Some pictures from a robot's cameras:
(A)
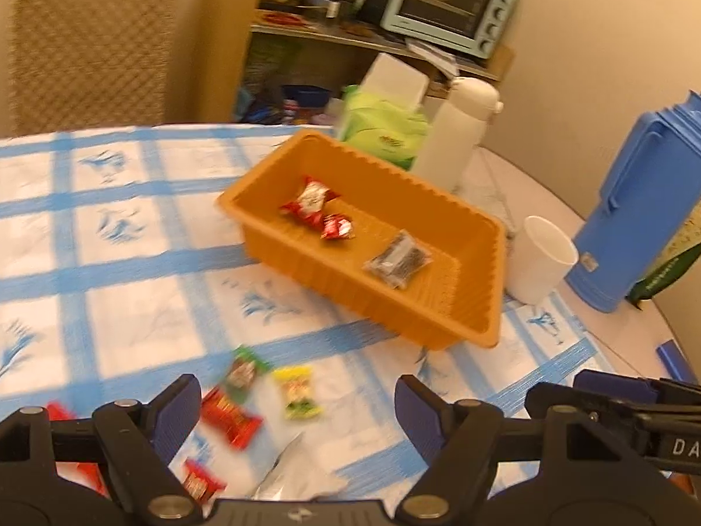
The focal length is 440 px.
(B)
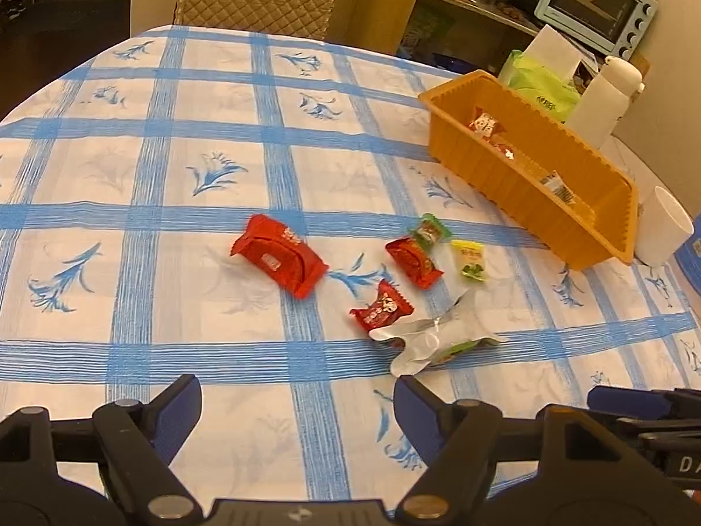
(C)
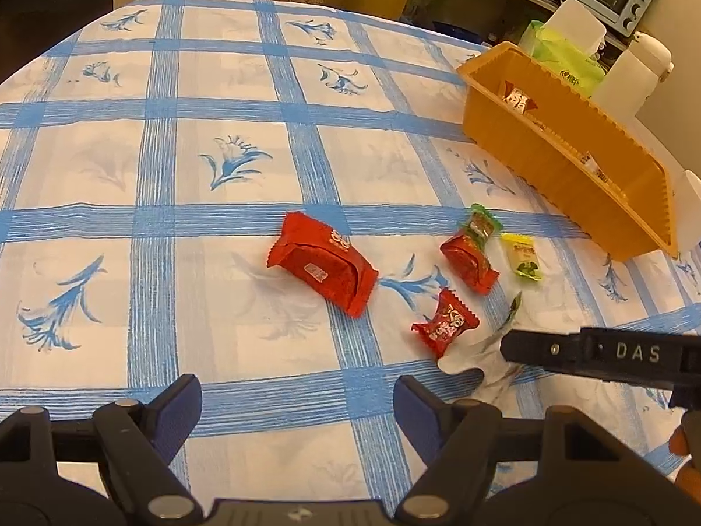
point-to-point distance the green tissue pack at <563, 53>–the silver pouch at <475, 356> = 0.541 metres
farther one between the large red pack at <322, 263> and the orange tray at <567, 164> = the orange tray
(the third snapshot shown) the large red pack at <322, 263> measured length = 0.065 metres
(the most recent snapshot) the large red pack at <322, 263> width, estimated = 0.035 metres
